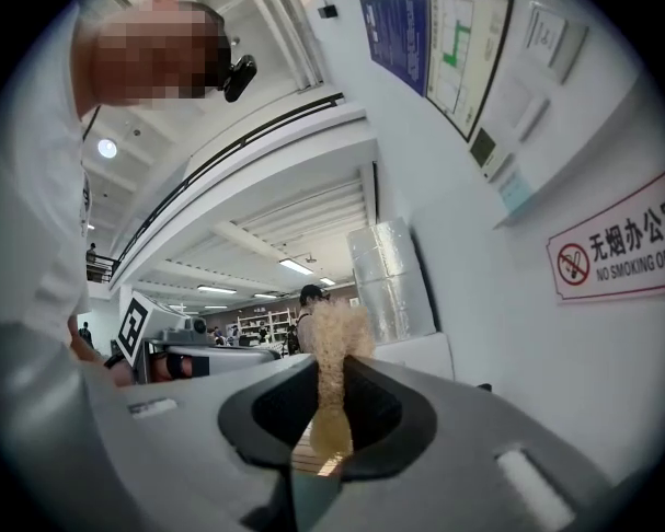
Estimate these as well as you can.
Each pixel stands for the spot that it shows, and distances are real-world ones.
The vector from the point at [325, 210] to the point at [396, 270] has a length of 69.8 in.
Relative to the camera, the point at [283, 211] sits at a depth of 86.6 in.
The point at [369, 140] has a depth from the camera of 42.5 in.
Looking through the camera, the point at [267, 216] is about 86.6 in away.
Seen from the camera, the point at [366, 332] lies at a depth of 4.4 in.
